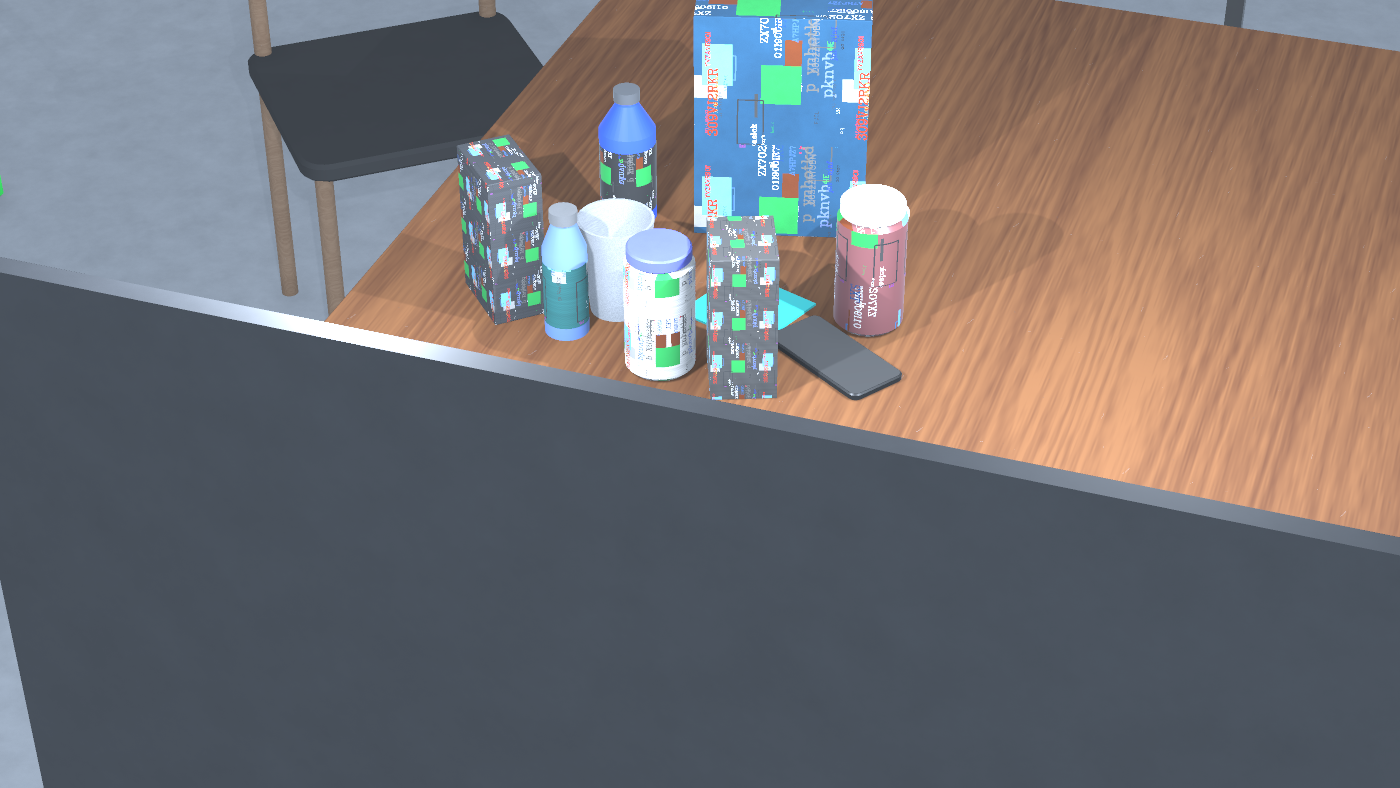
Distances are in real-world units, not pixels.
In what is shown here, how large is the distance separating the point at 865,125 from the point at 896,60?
46.4 cm

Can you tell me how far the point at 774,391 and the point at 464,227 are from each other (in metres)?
0.400

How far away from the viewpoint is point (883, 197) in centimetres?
259.1

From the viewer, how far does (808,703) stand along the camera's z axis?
1.923m

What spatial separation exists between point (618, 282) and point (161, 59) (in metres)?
2.610

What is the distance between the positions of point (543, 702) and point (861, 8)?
0.986 meters

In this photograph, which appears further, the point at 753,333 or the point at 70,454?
the point at 753,333

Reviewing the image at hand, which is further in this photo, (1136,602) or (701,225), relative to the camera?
(701,225)

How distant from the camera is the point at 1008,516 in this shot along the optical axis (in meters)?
1.758

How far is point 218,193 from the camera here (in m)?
4.550

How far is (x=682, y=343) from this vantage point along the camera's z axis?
8.387 ft

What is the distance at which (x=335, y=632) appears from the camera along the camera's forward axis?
2.058m

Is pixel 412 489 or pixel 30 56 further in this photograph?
pixel 30 56

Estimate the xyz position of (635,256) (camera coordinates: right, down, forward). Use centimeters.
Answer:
(-6.5, -13.9, 250.3)

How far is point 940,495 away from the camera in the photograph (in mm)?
1768

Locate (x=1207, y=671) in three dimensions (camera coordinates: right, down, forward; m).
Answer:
(0.363, 0.199, 1.775)

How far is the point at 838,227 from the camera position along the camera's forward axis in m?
2.596

